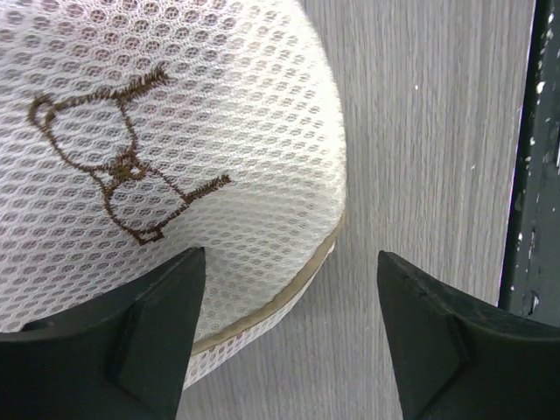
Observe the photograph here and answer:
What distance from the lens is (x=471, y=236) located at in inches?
8.11

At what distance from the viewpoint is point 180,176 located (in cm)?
12.4

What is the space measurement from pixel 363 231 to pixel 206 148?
106mm

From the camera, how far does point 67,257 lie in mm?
126

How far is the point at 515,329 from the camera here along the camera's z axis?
2.71 inches

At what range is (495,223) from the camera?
205mm

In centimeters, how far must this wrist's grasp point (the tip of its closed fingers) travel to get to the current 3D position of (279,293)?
1.5

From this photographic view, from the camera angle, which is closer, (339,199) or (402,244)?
(339,199)

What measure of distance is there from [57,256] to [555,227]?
0.805ft

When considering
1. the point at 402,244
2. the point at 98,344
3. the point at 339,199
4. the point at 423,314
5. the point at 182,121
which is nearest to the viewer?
the point at 98,344

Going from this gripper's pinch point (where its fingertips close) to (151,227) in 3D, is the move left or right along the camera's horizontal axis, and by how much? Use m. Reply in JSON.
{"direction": "left", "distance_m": 0.047}

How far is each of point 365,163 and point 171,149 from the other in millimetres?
102

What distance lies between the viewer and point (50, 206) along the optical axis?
11.8cm

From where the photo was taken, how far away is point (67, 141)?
0.112m

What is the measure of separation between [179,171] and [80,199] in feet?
0.103

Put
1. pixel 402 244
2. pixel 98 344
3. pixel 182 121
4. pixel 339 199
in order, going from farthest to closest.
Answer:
pixel 402 244 > pixel 339 199 > pixel 182 121 > pixel 98 344

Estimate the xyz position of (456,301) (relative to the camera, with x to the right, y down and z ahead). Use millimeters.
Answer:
(43, 22, 90)

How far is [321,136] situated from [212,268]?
6.3 cm

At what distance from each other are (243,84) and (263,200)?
4.0 centimetres

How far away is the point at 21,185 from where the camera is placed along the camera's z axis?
0.372ft

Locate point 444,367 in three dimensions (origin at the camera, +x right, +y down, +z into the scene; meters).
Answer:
(0.036, 0.035, 0.081)

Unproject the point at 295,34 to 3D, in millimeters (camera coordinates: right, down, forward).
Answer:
(5, -54, 117)

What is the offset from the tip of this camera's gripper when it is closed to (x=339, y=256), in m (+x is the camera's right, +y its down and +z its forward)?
(0.028, 0.006, 0.052)

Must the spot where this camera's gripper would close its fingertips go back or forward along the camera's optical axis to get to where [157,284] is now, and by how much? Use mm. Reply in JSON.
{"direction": "back", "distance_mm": 46}

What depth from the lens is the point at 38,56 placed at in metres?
0.102

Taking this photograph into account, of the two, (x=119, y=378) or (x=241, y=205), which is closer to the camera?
(x=119, y=378)

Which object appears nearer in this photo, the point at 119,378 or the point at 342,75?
the point at 119,378
